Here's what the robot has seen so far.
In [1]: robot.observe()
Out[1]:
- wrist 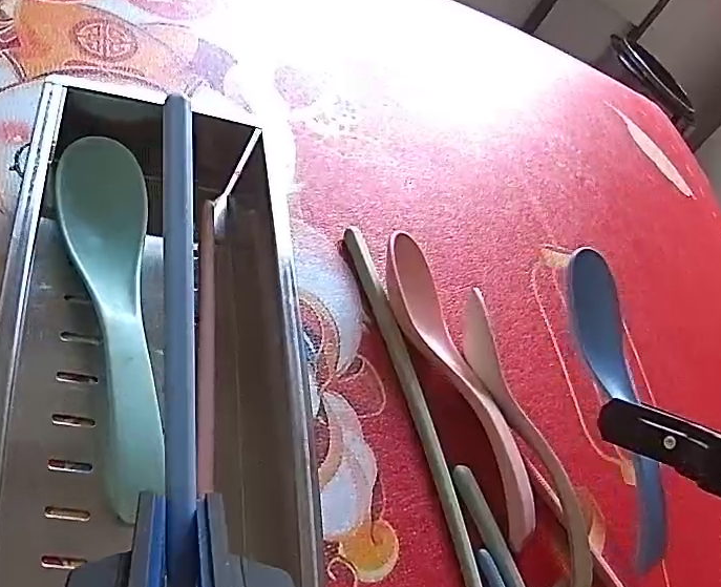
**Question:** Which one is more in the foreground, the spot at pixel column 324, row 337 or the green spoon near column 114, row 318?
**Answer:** green spoon near column 114, row 318

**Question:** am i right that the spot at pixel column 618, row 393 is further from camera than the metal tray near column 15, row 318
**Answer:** yes

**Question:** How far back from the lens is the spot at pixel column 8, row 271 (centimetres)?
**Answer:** 16.4

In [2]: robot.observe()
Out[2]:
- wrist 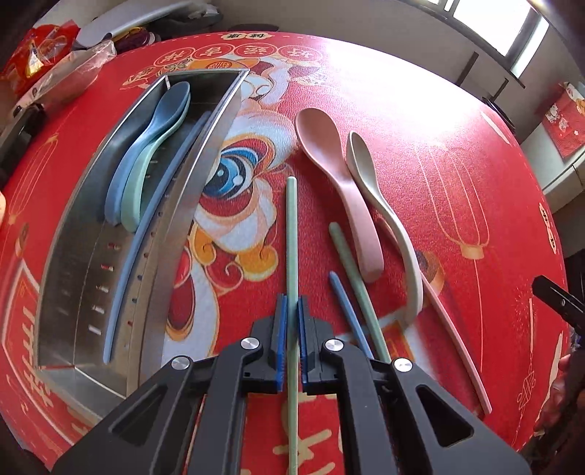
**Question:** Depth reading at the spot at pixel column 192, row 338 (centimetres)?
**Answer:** 11.6

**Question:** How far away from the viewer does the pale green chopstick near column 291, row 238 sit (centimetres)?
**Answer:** 14.1

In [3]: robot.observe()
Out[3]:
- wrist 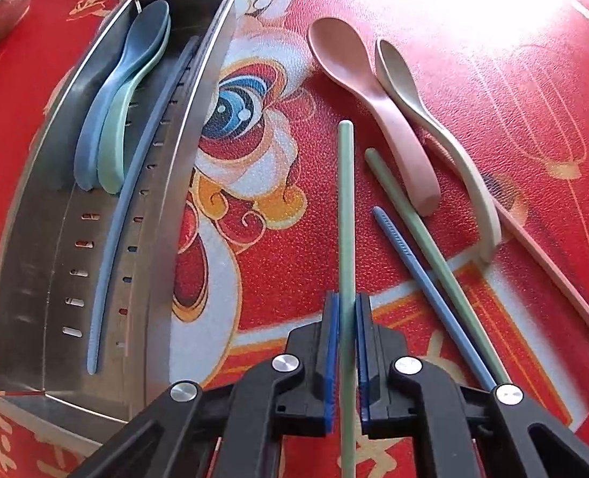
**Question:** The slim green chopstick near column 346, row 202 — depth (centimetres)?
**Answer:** 13.5

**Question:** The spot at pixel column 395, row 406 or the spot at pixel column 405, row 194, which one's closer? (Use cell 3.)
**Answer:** spot at pixel column 395, row 406

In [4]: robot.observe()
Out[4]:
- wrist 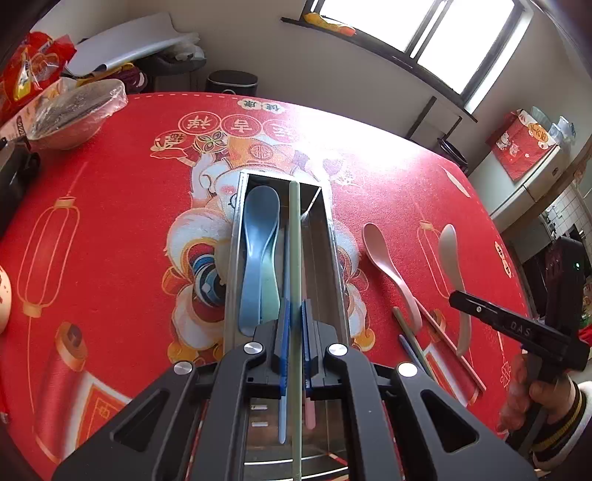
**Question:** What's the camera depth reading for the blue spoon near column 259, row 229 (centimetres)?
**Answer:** 21.7

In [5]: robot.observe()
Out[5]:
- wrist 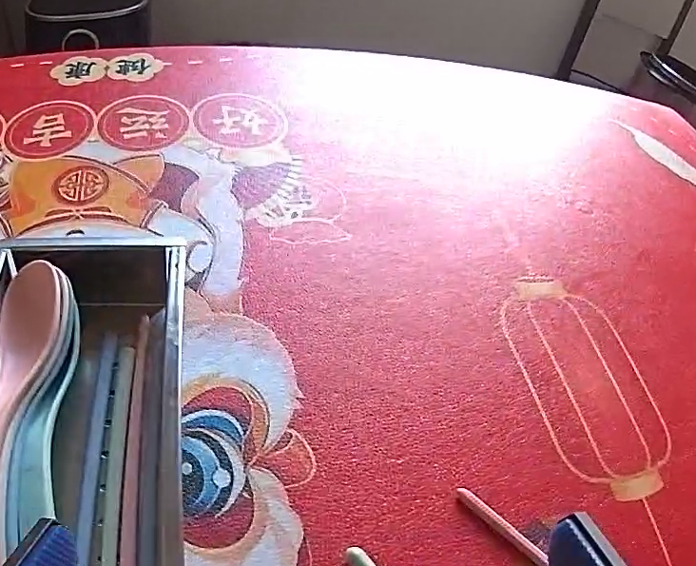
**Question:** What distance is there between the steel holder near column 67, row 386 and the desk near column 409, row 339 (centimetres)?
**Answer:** 17.6

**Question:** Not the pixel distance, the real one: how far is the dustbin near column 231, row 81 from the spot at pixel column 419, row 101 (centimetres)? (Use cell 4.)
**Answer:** 112.9

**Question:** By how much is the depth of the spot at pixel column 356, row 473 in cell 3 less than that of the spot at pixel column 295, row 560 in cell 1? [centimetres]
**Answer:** 5.0

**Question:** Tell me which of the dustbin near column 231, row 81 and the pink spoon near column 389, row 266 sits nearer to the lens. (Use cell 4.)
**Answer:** pink spoon

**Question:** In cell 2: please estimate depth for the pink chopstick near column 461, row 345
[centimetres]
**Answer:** 12.4

